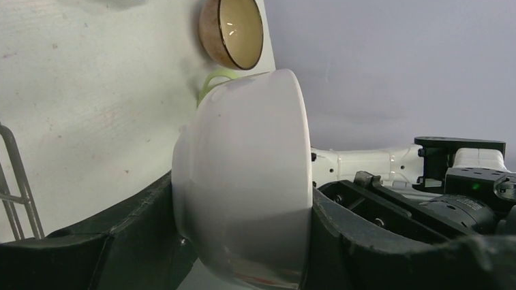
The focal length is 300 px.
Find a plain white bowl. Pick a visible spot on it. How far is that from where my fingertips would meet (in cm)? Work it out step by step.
Where the fingertips would meet: at (236, 180), depth: about 14.9 cm
Plain white bowl: at (252, 150), depth: about 10.5 cm
Forward = object depth - fingertip depth = 10.5 - 14.9 = -4.4 cm
Right of the fingertips: about 0.7 cm
Down from the fingertips: about -1.6 cm
Distance = sqrt(forward^2 + right^2 + down^2) = sqrt((-4.4)^2 + 0.7^2 + (-1.6)^2) = 4.7 cm
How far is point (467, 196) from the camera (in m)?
0.245
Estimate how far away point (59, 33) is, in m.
0.288
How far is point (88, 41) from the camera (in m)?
0.314
